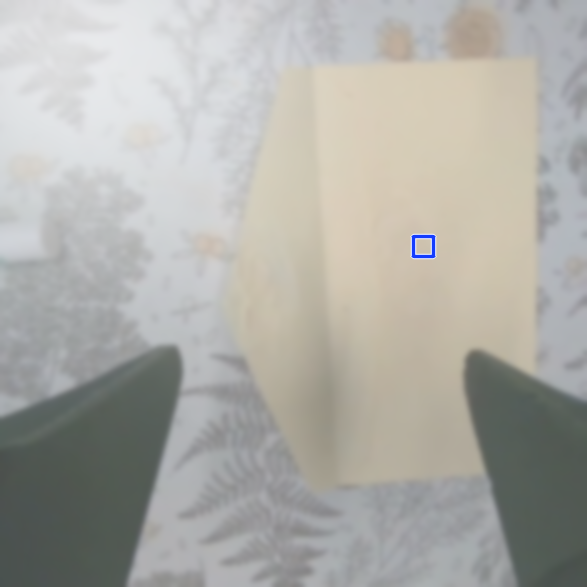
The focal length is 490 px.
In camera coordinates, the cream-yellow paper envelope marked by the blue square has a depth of two hundred fifty millimetres.
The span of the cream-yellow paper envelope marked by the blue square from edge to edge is one hundred sixty millimetres.
